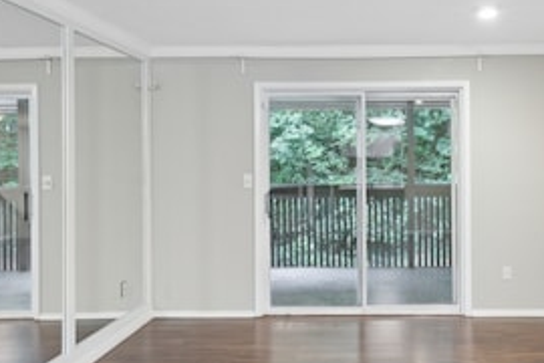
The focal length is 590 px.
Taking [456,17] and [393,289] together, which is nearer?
[456,17]

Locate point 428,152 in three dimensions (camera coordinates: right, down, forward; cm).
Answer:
(143, -26, 516)

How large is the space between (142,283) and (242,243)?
0.91 m

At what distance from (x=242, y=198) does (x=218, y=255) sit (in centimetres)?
54

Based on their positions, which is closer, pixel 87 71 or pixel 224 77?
pixel 87 71

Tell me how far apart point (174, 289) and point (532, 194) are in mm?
3288

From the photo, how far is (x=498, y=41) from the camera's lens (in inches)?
185

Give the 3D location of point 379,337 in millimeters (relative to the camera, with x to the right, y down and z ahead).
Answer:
(866, 1222, 4603)

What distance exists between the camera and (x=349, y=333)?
15.6 feet

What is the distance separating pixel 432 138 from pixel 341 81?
97 centimetres

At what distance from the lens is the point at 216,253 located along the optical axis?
213 inches

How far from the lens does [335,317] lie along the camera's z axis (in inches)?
207

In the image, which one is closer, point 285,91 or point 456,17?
point 456,17

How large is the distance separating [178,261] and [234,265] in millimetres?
501

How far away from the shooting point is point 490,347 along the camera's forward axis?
4203 millimetres

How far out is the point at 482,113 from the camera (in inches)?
195

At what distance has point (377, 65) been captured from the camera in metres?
5.10

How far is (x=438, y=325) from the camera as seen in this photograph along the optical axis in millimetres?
4836

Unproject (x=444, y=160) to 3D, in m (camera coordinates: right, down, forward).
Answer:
(1.57, -0.19, 5.13)

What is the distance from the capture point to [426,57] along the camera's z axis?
5.01 metres

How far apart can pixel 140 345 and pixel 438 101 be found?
10.4ft
